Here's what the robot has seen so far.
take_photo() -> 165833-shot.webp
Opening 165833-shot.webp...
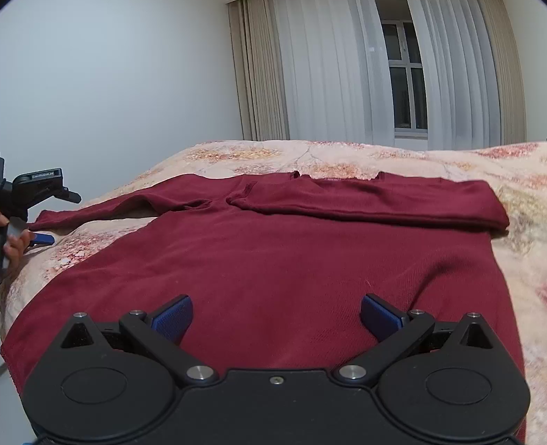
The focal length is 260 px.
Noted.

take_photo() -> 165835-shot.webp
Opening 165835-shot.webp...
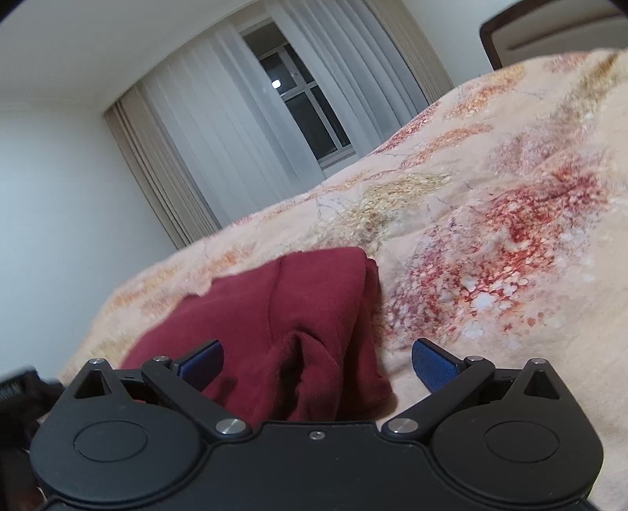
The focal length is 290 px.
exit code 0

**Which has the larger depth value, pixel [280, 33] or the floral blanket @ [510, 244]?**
Between pixel [280, 33] and the floral blanket @ [510, 244], the greater distance from the camera belongs to pixel [280, 33].

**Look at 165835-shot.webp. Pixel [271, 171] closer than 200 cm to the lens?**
No

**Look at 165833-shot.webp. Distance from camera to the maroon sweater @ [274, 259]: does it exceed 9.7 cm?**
Yes

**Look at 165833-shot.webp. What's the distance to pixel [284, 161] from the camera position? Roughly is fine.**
The scene depth at pixel [284, 161] is 64 cm.

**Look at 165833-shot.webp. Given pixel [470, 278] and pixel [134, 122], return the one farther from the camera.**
Between pixel [470, 278] and pixel [134, 122], the object deeper in the scene is pixel [134, 122].

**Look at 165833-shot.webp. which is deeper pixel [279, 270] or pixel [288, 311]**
Of the pair pixel [279, 270] and pixel [288, 311], the one farther out is pixel [279, 270].

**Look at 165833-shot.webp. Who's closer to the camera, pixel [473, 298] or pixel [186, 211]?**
Of pixel [473, 298] and pixel [186, 211], the camera is closer to pixel [473, 298].

